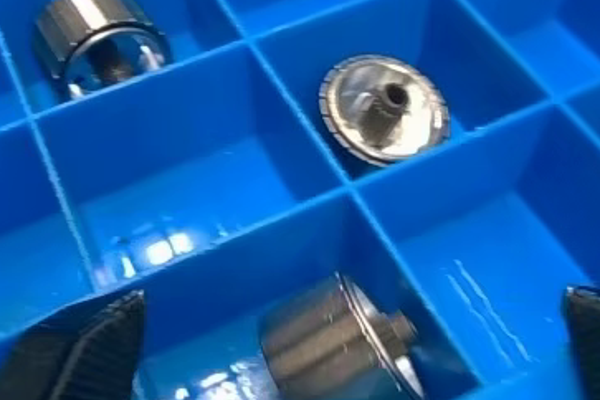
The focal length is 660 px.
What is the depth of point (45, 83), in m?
0.183
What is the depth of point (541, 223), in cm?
16.9
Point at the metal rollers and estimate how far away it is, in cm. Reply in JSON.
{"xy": [338, 361], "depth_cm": 12.4}
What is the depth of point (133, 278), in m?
0.123
